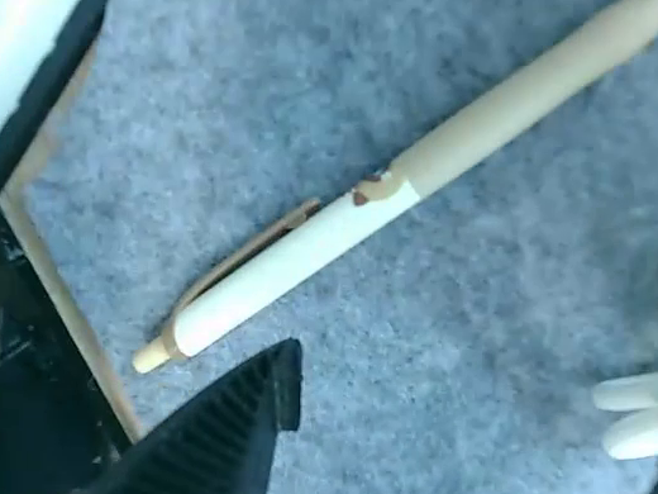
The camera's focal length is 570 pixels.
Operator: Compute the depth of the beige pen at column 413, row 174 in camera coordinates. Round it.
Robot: 0.12 m
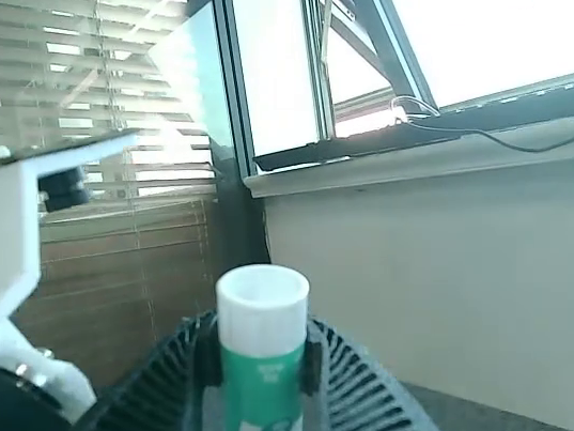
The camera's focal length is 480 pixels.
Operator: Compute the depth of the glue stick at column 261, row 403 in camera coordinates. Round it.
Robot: 0.11 m
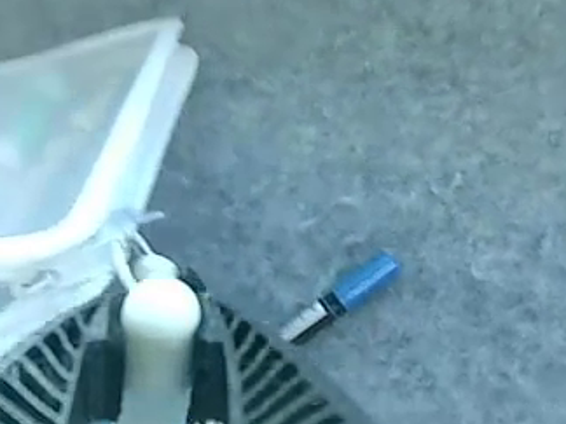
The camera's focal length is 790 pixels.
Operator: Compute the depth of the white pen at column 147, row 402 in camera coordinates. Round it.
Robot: 0.13 m
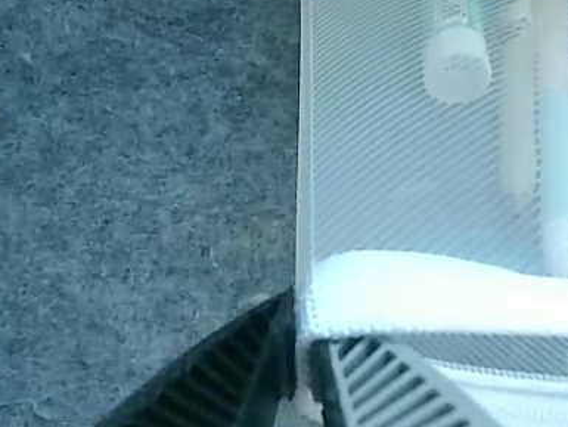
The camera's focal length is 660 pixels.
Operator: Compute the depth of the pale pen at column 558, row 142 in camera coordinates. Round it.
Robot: 0.21 m
